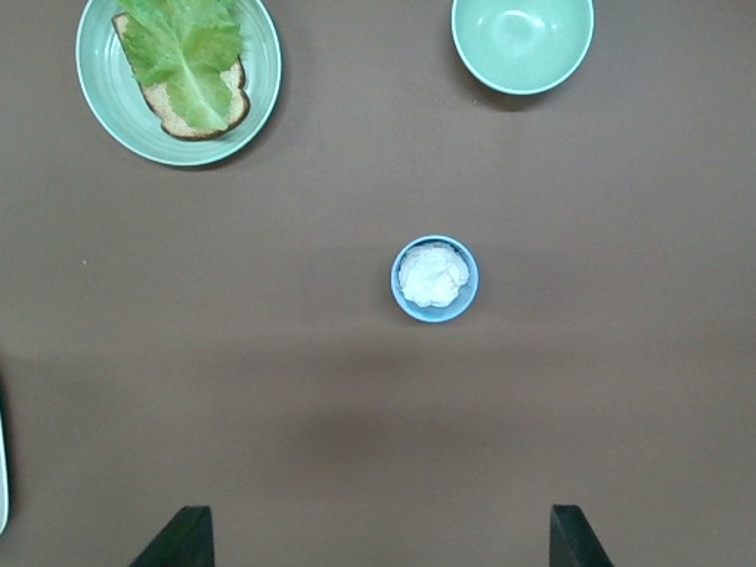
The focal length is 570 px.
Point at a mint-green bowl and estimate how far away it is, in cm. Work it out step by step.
Pixel: (521, 11)
Opposite edges: (452, 19), (592, 19)
Size in the image = 592 - 452 = 140 px
Actual size ~ 13.3 cm
Depth = focal length * actual size / size in the image = 570 * 13.3 / 140 = 54.1 cm
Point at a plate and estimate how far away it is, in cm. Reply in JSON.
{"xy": [111, 89], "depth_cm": 56.9}
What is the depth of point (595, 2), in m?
0.582
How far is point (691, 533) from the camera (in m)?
0.673
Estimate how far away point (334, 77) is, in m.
0.587
